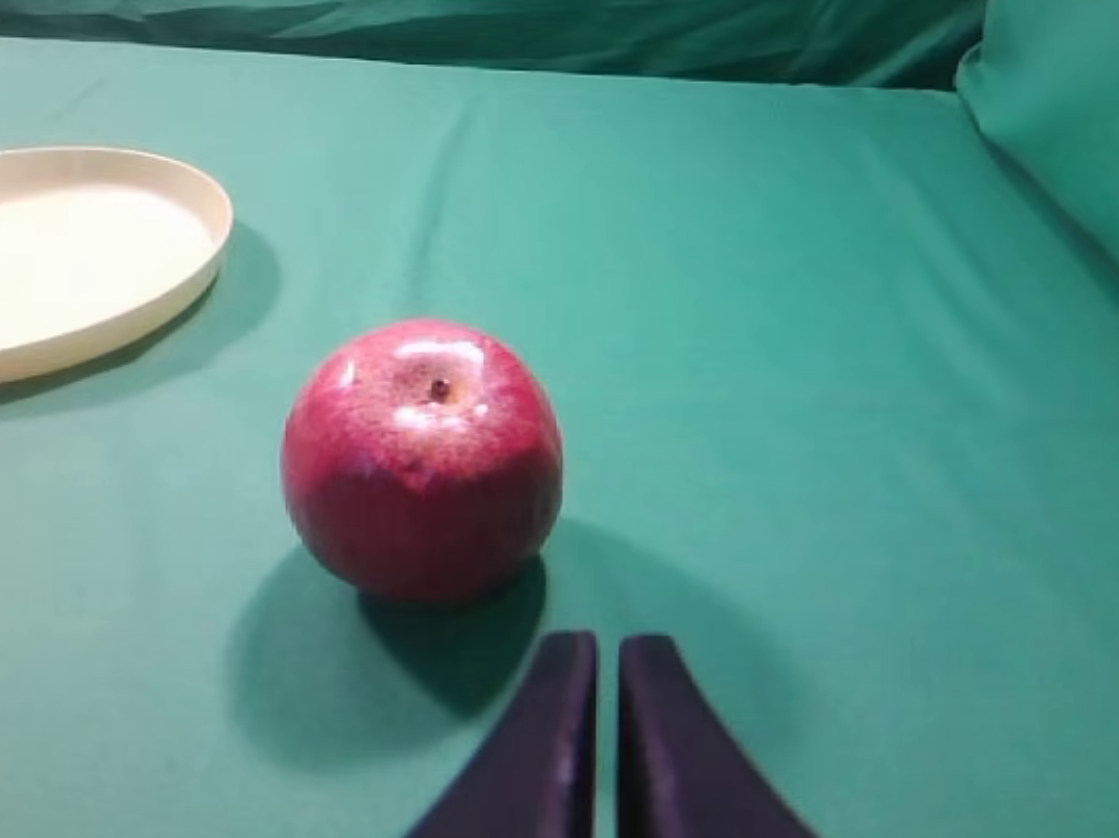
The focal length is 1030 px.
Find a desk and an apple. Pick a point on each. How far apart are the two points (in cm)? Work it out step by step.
Desk: pixel (874, 457), depth ~ 37.3 cm
Apple: pixel (421, 457), depth ~ 26.4 cm
Difference in the image plane ~ 14.5 cm
Depth difference = 37.3 - 26.4 = 10.9 cm
Total distance = sqrt(difference in the image plane**2 + depth difference**2) = sqrt(14.5**2 + 10.9**2) = 18.1 cm
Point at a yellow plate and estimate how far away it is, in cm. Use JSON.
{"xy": [61, 265], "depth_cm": 45.1}
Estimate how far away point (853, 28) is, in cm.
70.8
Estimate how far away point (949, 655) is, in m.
0.30
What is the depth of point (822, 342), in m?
0.43
